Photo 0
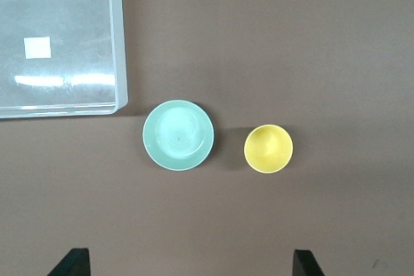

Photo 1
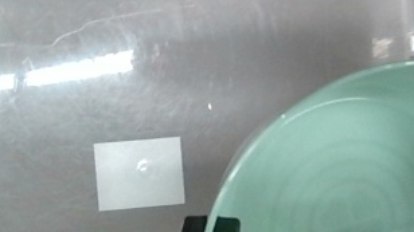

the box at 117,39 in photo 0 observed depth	22 inches
